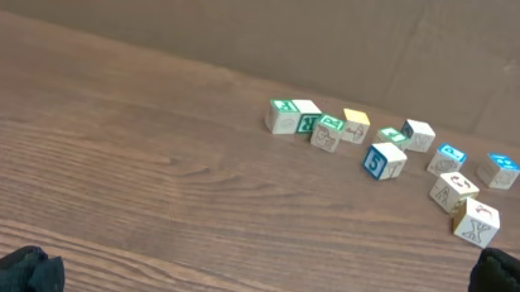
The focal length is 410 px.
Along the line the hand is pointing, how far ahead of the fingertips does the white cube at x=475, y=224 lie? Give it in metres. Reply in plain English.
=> The white cube at x=475, y=224 lies ahead of the gripper tips, along the gripper axis, by 0.238 meters.
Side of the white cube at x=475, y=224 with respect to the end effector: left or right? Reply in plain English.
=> To reach the white cube at x=475, y=224, the hand has to go right.
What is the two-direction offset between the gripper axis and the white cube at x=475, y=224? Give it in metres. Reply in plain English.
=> The alignment correction needed for the white cube at x=475, y=224 in the gripper's own frame is 0.215 meters to the right and 0.182 meters down.
